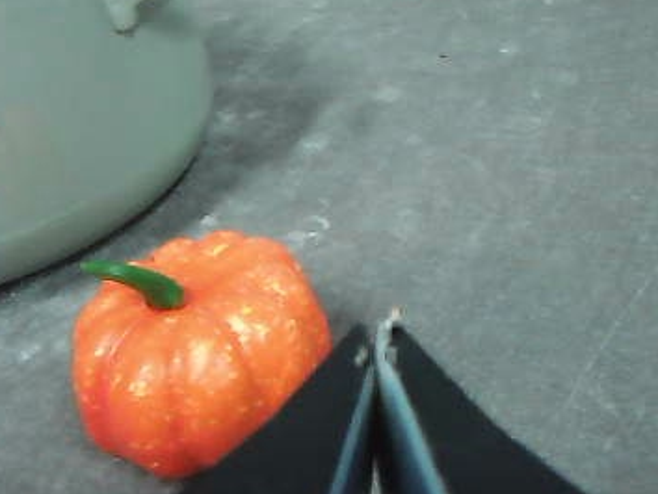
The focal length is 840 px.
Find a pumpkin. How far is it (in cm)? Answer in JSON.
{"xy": [199, 346], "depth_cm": 24.6}
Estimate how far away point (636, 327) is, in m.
0.30
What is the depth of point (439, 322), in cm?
31.7
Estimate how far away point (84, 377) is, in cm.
25.4
